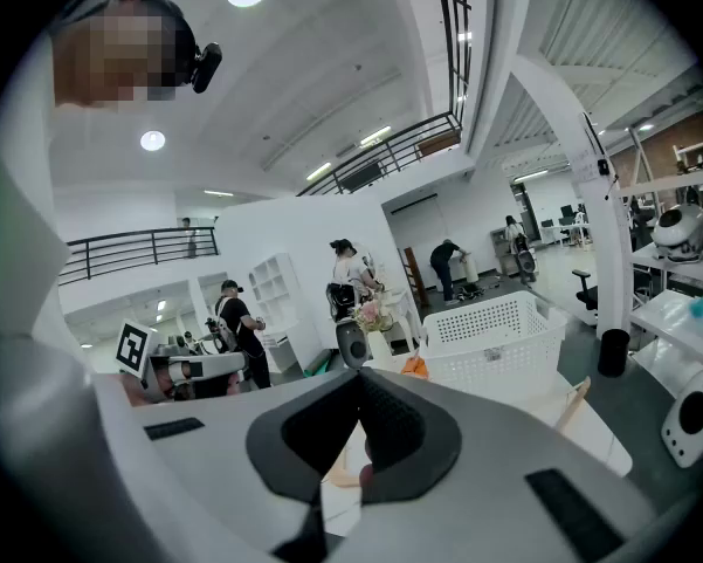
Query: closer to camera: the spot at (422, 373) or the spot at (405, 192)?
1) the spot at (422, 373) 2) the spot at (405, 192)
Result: 1
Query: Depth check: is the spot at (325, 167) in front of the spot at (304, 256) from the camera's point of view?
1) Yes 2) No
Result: 2
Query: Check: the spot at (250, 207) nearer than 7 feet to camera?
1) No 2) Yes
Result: 1
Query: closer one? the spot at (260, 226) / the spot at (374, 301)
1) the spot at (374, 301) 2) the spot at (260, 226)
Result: 1
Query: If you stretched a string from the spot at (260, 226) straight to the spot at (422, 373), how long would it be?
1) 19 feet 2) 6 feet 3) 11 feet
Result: 3
